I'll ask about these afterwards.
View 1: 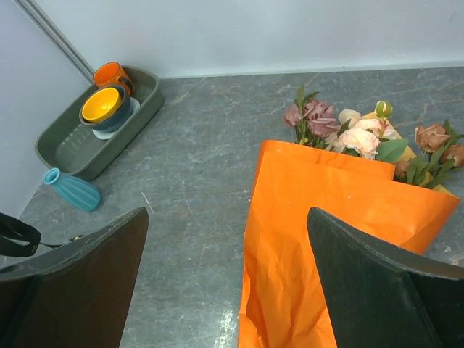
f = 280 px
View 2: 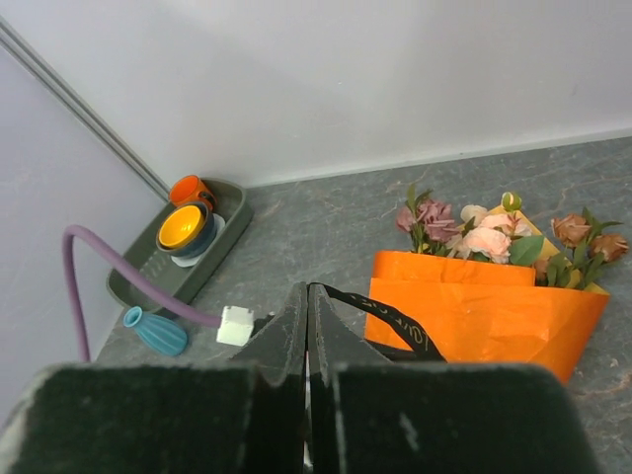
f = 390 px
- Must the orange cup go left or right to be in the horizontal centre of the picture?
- Right.
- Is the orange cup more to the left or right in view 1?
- Left.
